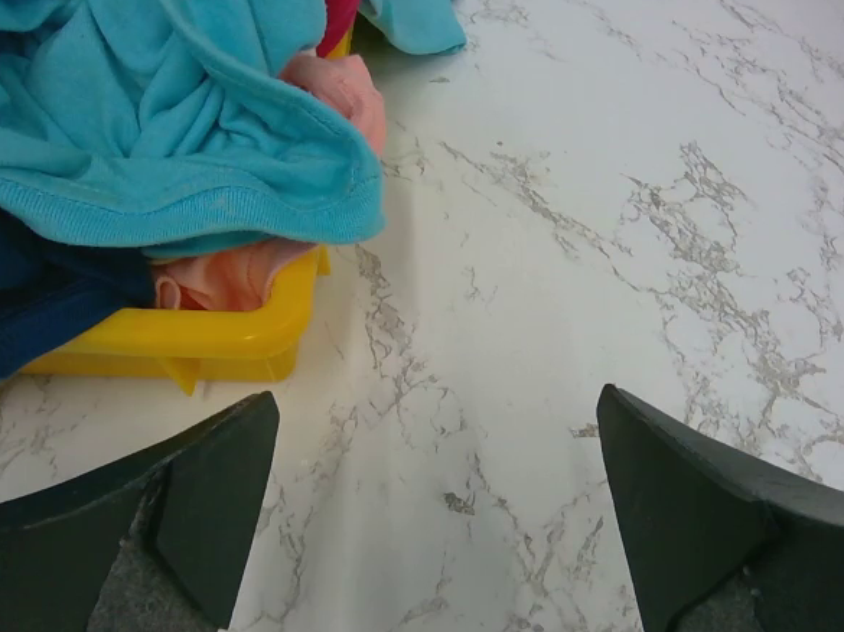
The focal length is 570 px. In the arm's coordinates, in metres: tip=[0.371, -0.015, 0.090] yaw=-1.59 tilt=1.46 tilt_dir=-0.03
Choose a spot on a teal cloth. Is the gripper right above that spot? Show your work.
Teal cloth: at (137, 123)
Going straight down, the gripper lands at: (430, 495)
Offset right in the image ≈ -0.095 m
Offset up in the image ≈ 0.087 m
Image right, in the arm's axes = (cos(yaw), sin(yaw)) = (cos(-1.59), sin(-1.59)) = (-0.019, -1.000)
Image up, in the arm's axes = (-sin(yaw), cos(yaw)) = (1.000, -0.019)
Move = offset right * image right + offset up * image up = -0.095 * (-0.019, -1.000) + 0.087 * (1.000, -0.019) = (0.089, 0.093) m
Goal = tip + move = (0.371, -0.015) + (0.089, 0.093) = (0.460, 0.078) m
Distance to move = sqrt(0.089^2 + 0.093^2) = 0.129 m
Lined up (within 0.02 m)? 0.129 >= 0.02, so no
